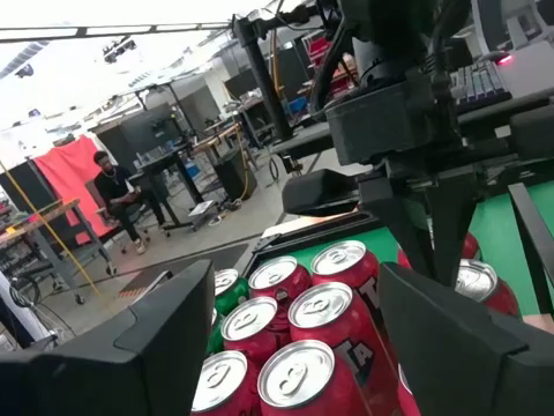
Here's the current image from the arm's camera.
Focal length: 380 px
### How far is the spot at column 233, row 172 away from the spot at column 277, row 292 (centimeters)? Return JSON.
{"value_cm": 444.6}

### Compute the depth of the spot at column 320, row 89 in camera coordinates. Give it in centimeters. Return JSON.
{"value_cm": 25.3}

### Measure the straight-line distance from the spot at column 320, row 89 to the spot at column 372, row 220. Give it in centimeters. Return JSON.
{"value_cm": 53.0}

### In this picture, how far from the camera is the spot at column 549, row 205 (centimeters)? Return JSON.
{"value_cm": 56.7}

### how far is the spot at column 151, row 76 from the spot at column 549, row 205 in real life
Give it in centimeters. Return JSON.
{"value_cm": 549.8}

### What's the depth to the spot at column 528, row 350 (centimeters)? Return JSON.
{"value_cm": 5.9}

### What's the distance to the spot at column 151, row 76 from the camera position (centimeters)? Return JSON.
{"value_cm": 525.3}

